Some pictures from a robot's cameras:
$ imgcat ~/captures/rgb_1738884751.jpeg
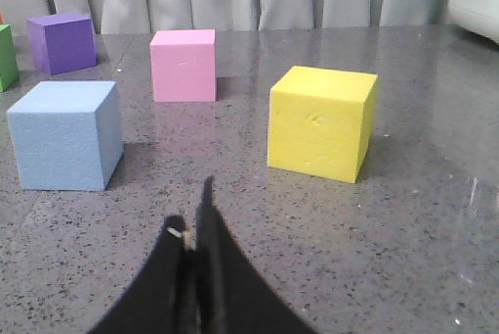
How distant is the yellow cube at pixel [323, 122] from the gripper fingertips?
22.3 cm away.
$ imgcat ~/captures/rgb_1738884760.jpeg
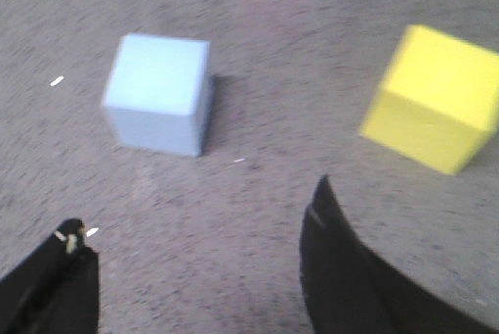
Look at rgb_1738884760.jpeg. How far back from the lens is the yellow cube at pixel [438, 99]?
Estimated at 28.8 cm.
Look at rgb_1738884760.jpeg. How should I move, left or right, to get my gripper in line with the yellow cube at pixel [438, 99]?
From what I can see, right.
